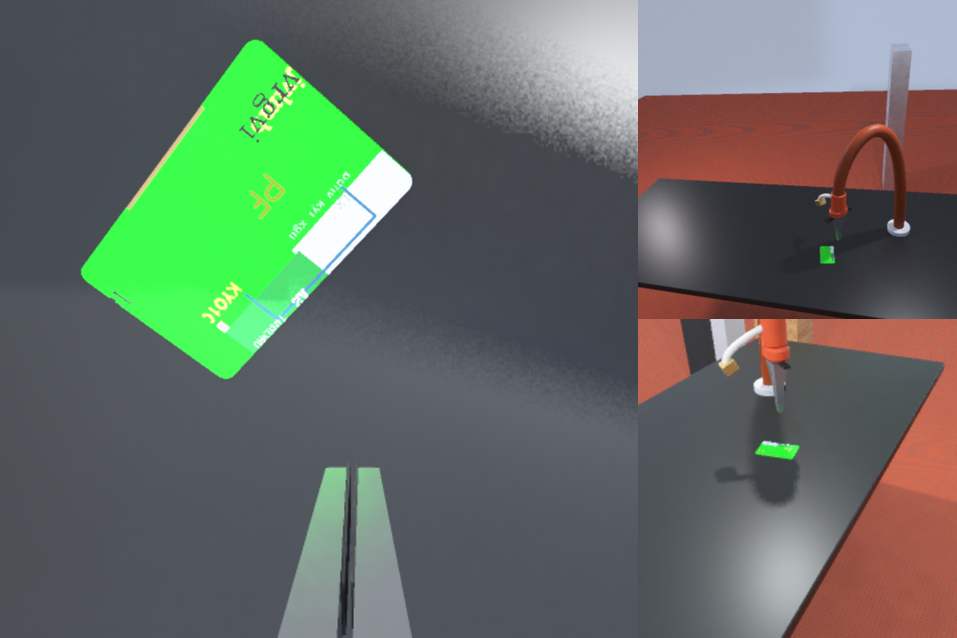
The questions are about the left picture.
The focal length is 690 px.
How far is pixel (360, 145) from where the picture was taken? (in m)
Approximately 0.177 m
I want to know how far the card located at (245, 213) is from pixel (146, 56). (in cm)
Approximately 4.6 cm
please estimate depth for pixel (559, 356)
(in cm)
Approximately 20.0 cm
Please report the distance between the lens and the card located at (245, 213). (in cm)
Approximately 18.9 cm
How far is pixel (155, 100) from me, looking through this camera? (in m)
Approximately 0.179 m
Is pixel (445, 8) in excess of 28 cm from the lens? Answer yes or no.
No
